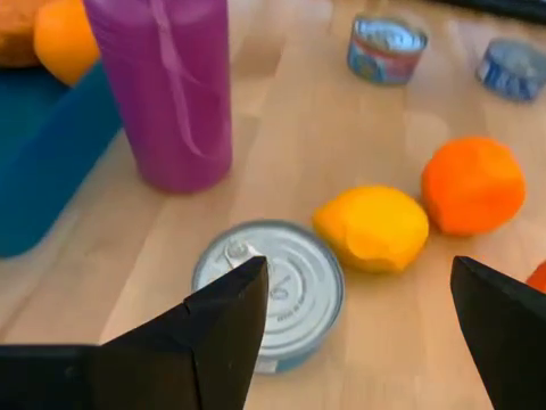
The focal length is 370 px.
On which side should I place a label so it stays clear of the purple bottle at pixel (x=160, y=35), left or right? Right
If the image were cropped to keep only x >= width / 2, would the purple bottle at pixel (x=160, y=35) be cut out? Yes
